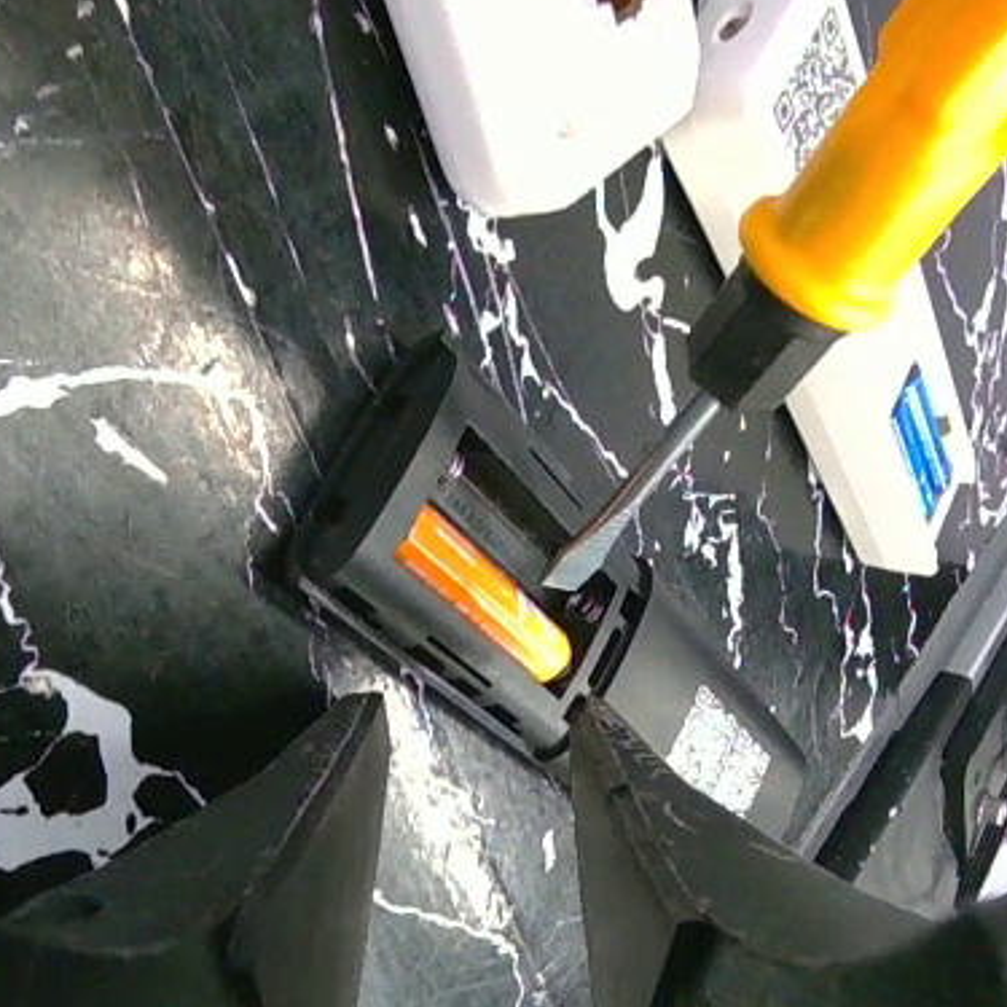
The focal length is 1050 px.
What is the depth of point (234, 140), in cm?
11.9
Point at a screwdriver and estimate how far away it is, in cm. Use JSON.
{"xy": [992, 44], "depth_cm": 8.7}
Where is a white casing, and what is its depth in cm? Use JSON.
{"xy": [543, 89], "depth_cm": 12.7}
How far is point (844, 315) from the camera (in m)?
0.11
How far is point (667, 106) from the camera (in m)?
0.15
